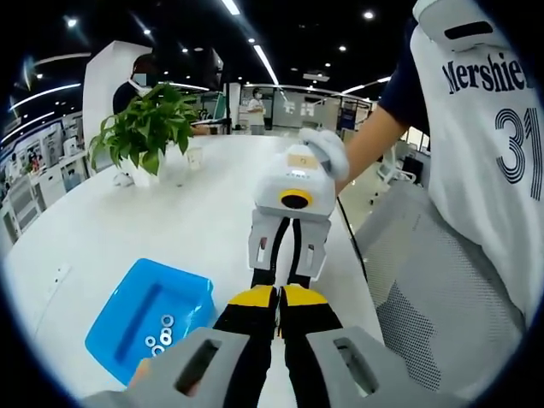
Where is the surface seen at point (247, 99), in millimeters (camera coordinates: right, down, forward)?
(-810, -3421, 5169)

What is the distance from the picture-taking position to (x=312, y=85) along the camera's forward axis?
16.009ft

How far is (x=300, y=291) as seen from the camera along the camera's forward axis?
10.0 centimetres

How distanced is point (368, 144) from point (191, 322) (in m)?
0.36

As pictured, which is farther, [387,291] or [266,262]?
[387,291]

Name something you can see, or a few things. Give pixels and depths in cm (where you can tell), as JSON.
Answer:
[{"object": "leafy potted plant", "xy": [144, 127], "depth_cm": 35.5}, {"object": "white column", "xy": [106, 74]}, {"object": "distant standing person", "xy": [256, 105]}]

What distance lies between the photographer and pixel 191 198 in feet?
1.56

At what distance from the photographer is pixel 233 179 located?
0.61 metres

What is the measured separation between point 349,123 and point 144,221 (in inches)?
243.39

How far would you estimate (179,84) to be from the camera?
379.1 centimetres

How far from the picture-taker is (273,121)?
532.2 centimetres

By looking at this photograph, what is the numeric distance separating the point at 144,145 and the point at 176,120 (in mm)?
124

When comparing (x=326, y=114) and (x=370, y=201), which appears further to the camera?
(x=326, y=114)

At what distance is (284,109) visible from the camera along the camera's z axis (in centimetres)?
511.6

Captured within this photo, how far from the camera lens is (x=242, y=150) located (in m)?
1.01

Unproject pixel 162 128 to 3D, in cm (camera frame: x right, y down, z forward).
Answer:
(-32.2, -22.1, 42.6)

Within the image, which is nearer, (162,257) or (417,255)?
(417,255)

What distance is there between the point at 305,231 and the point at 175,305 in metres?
0.21
